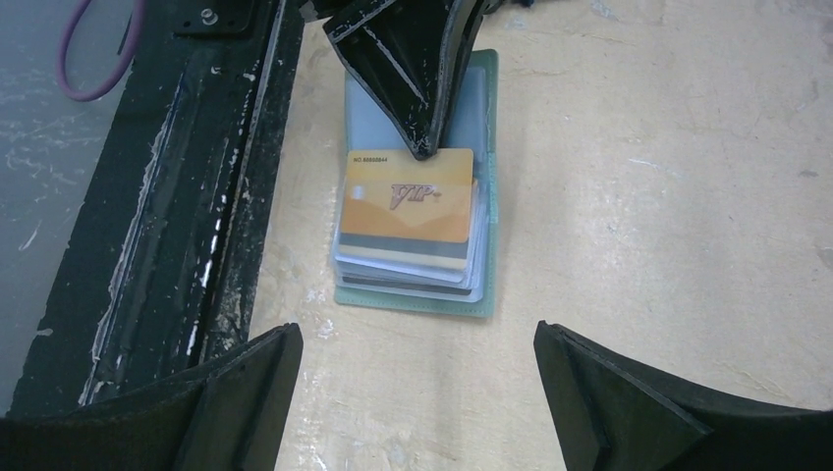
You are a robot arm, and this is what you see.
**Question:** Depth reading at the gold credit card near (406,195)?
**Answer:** Roughly 0.257 metres

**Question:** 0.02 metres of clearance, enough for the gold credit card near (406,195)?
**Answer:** No

